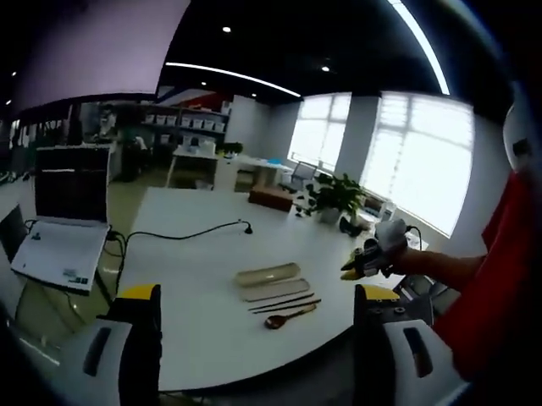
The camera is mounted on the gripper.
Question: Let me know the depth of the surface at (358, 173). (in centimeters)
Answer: I'd say 269.3 cm.

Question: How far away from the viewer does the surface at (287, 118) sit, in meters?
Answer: 4.846 m, roughly.

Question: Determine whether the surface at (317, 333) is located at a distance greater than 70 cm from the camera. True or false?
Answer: false

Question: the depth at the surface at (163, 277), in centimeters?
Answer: The depth is 45.0 cm.

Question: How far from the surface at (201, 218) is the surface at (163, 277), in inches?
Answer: roughly 17.2 in

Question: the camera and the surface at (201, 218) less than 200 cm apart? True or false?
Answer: true

